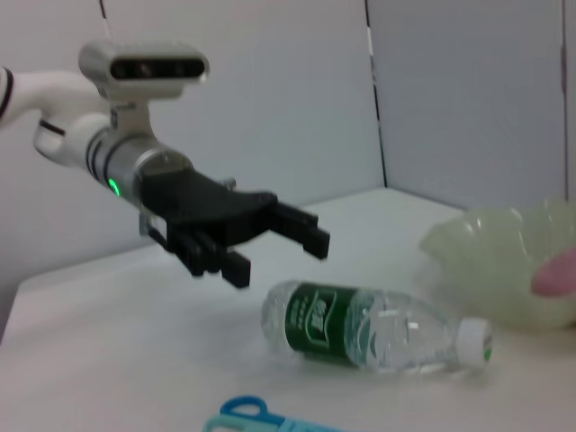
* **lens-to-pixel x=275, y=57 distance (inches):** 34
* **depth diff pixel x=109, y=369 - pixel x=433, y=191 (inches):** -14
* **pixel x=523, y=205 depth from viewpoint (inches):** 26
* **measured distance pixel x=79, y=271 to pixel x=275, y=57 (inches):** 17
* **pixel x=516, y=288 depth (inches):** 16
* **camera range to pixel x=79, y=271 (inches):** 31
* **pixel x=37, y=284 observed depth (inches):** 30
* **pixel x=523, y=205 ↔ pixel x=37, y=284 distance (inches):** 25
